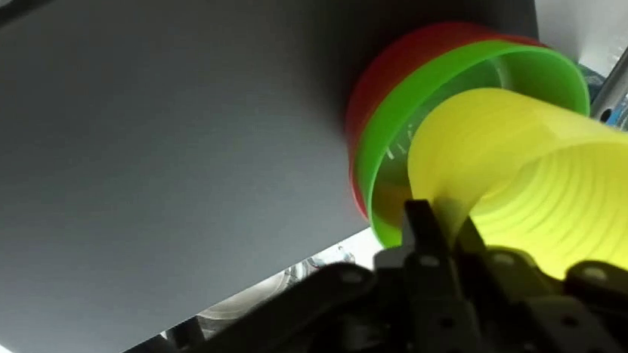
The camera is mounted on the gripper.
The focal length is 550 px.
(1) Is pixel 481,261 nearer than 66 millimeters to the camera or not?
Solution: no
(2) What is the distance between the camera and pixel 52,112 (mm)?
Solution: The camera depth at pixel 52,112 is 252 millimeters.
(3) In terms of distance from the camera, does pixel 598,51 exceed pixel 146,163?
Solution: yes
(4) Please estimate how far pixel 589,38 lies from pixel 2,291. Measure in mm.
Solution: The 3D distance between pixel 589,38 and pixel 2,291 comes to 582 millimeters.
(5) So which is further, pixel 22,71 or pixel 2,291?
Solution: Out of pixel 22,71 and pixel 2,291, the one further from the camera is pixel 2,291.
